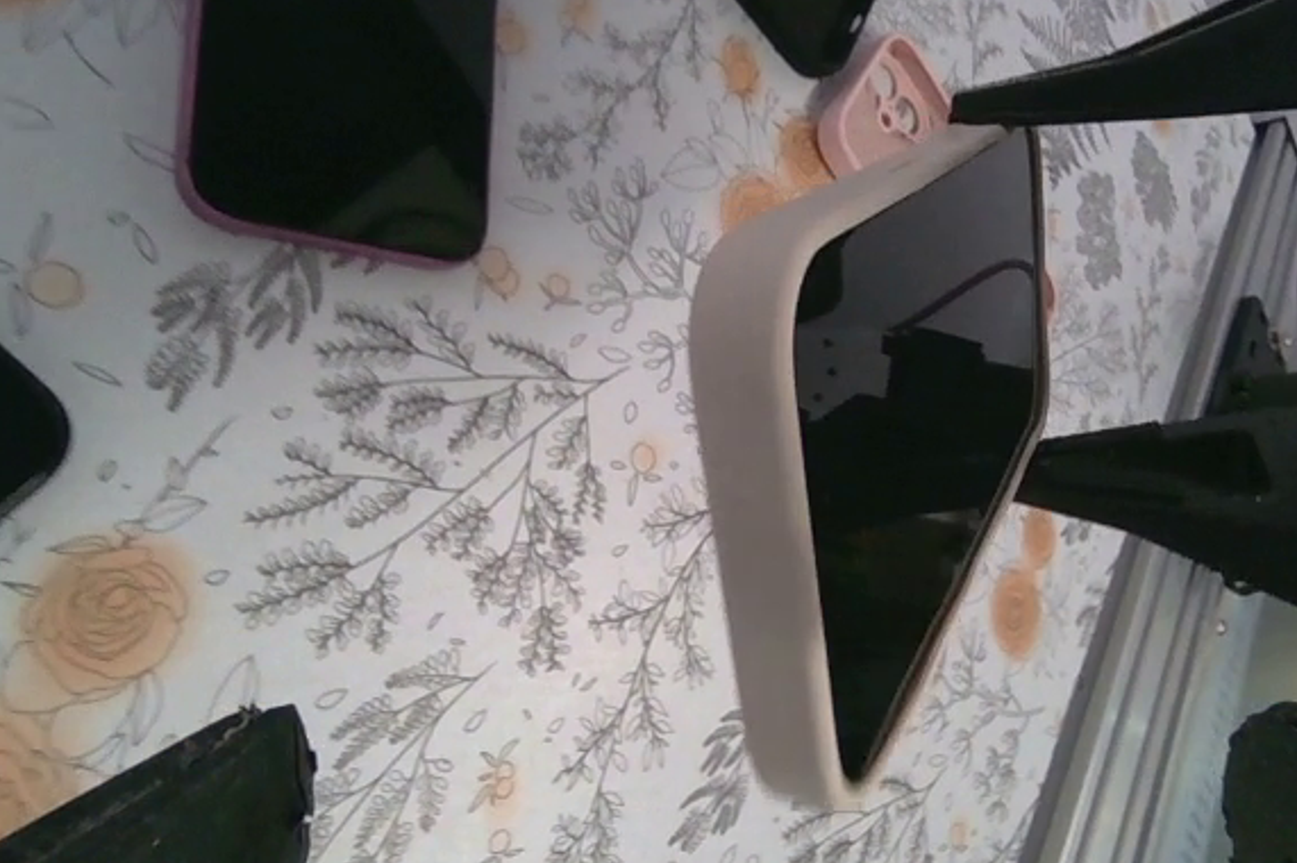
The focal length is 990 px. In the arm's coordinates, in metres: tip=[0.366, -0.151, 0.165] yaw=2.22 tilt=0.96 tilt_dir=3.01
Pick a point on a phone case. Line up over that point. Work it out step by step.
Phone case: at (762, 525)
Where the gripper would land: (246, 677)
Gap right in the picture ≈ 0.004 m
Gap up in the picture ≈ 0.023 m
Picture right, in the arm's axes = (cos(yaw), sin(yaw)) = (cos(2.22), sin(2.22)) = (-0.605, 0.797)
Picture up, in the arm's axes = (-sin(yaw), cos(yaw)) = (-0.797, -0.605)
Move = gap right × picture right + gap up × picture up = 0.004 × (-0.605, 0.797) + 0.023 × (-0.797, -0.605) = (-0.021, -0.011) m
Goal = tip + move = (0.366, -0.151) + (-0.021, -0.011) = (0.345, -0.162) m
Distance to move = √((-0.021)² + (-0.011)²) = 0.024 m
Lined up to begin with (within 0.02 m)? 0.024 ≥ 0.02, so no
